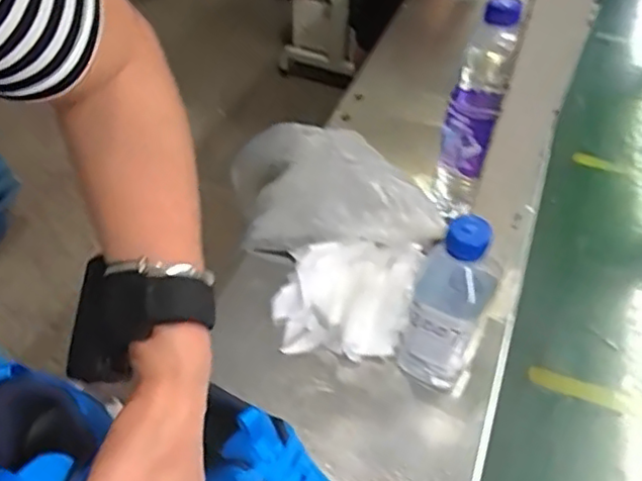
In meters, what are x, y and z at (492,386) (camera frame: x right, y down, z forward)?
(0.144, 0.123, 0.550)

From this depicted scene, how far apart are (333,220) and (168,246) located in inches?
12.20

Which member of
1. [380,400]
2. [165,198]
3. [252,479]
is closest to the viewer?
[165,198]

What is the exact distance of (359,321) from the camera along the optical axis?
1.862ft

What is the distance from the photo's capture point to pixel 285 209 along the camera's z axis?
2.205 ft

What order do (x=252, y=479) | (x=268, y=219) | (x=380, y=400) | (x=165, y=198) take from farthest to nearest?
(x=268, y=219), (x=380, y=400), (x=252, y=479), (x=165, y=198)

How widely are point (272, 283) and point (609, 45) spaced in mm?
706

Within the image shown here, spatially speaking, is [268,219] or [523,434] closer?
[523,434]

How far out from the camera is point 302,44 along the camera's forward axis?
201.5cm

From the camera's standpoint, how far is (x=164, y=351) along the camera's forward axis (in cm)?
31.2

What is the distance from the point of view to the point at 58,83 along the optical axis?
0.981 ft

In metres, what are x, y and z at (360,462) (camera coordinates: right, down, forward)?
(0.030, 0.173, 0.505)

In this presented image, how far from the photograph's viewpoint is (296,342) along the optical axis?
1.922 ft

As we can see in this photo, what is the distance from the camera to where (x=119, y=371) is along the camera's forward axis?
0.368m

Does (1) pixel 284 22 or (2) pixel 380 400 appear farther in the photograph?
(1) pixel 284 22

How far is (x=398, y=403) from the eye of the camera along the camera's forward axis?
0.547 metres

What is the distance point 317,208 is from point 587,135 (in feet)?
1.237

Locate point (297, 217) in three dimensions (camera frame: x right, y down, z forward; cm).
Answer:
(-2.4, -2.3, 65.6)

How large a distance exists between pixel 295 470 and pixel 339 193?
0.289 m

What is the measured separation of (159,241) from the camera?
334mm

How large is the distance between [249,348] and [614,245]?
0.456 meters

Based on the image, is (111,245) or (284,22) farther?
(284,22)

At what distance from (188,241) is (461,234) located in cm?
20.7
